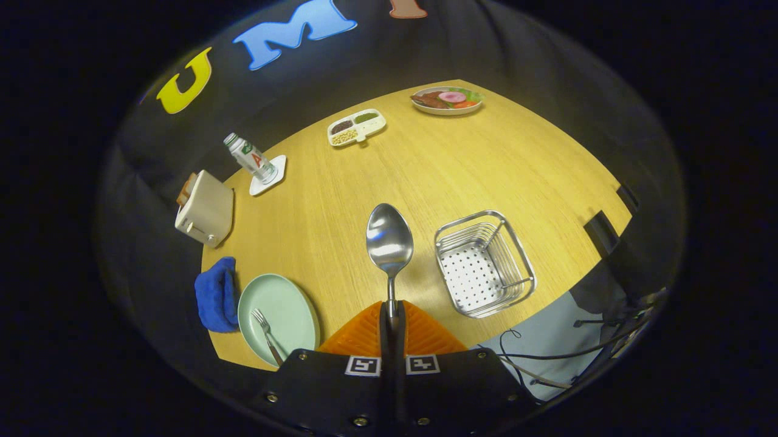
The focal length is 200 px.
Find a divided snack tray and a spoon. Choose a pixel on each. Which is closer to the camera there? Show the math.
Divided snack tray: at (357, 131), depth ≈ 45.5 cm
Spoon: at (387, 235), depth ≈ 15.9 cm
Comparison: 15.9 < 45.5
Answer: spoon
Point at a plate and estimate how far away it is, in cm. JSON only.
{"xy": [271, 295], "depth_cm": 28.6}
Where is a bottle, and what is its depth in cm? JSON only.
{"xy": [250, 156], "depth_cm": 38.2}
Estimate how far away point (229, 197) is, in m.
0.474
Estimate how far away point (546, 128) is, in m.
0.338
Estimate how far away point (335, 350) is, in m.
0.077
